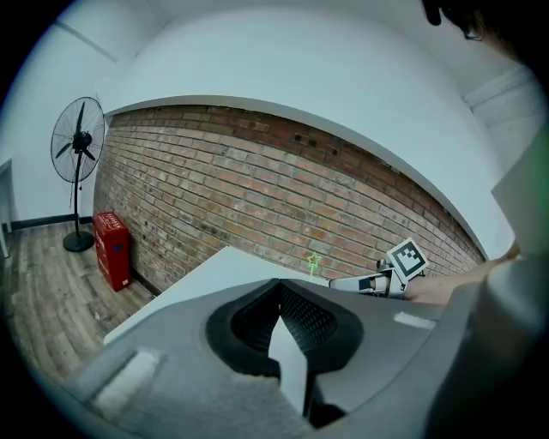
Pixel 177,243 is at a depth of 26.8 inches.
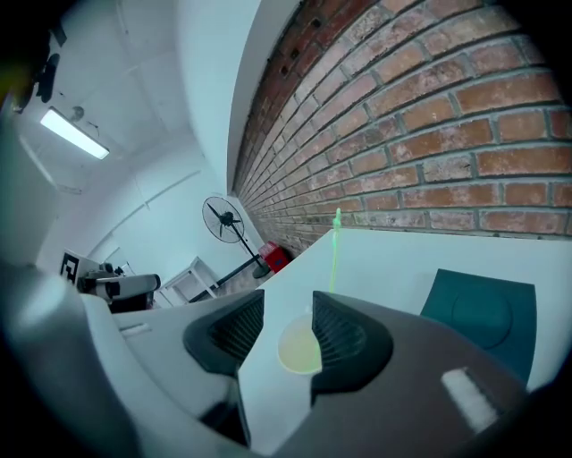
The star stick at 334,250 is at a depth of 17.4 inches.
